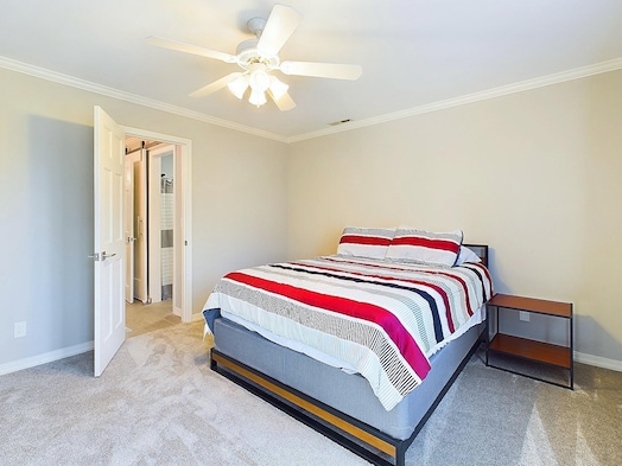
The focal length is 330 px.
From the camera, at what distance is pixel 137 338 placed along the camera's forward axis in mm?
3245

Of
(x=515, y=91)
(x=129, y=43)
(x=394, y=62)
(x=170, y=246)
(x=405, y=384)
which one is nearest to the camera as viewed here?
(x=405, y=384)

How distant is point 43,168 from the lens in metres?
2.61

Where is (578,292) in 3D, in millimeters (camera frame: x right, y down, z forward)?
(2221, 485, 2992)

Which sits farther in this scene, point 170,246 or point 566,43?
point 170,246

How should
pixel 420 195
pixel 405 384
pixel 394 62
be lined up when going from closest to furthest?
pixel 405 384 → pixel 394 62 → pixel 420 195

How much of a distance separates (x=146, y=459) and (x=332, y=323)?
1162 millimetres

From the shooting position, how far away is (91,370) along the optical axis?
2589mm

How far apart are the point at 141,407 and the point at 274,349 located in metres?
0.91

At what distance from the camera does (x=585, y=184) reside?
291 cm

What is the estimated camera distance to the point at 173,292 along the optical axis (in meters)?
4.05

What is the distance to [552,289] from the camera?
3.10 meters

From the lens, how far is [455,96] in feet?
11.0

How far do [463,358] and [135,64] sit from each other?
3445 mm

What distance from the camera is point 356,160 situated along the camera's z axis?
4245mm

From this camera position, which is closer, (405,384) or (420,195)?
(405,384)

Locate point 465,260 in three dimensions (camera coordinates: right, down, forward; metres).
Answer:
(1.43, 0.24, 3.24)

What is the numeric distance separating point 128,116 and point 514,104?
3.70 meters

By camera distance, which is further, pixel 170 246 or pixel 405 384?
pixel 170 246

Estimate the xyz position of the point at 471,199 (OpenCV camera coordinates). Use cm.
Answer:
(160, -34, 346)

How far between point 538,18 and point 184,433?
10.5ft

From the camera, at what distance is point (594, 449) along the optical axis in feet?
6.24

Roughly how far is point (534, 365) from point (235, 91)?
125 inches
